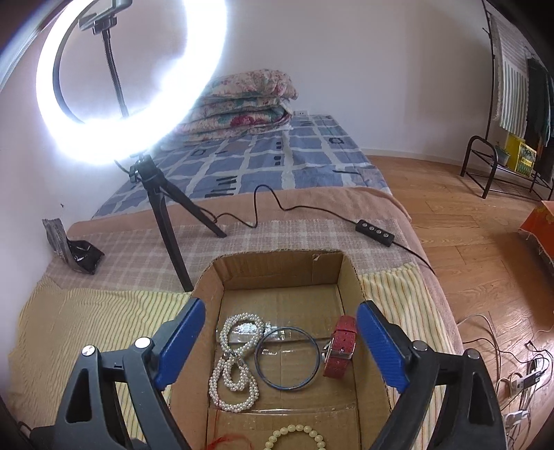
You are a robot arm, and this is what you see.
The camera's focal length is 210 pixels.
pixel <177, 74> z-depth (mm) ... 140
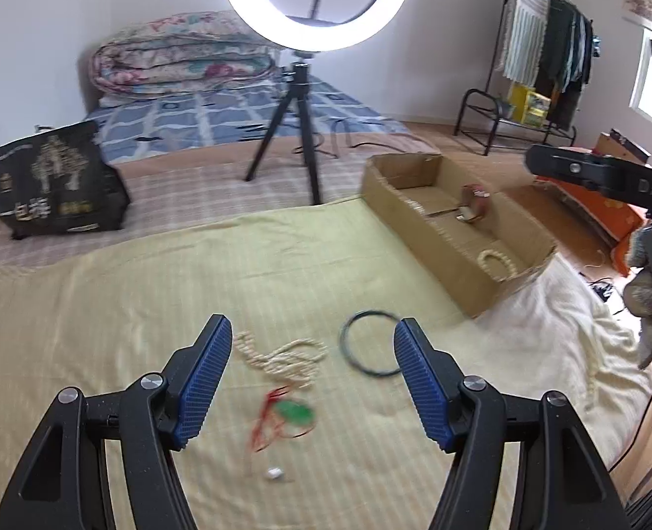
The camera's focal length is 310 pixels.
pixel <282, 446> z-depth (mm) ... 195
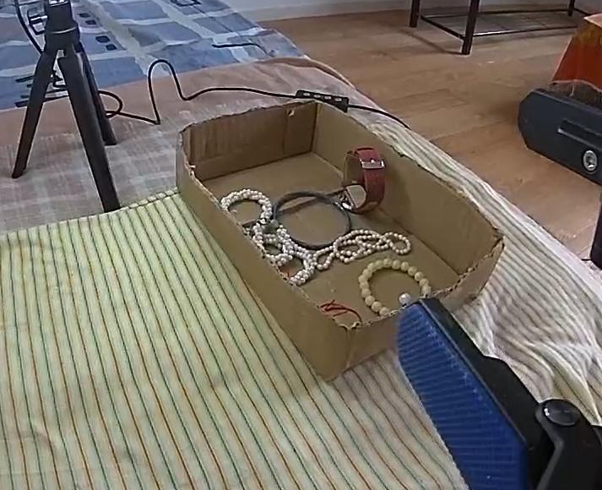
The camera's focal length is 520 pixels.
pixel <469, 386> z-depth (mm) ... 85
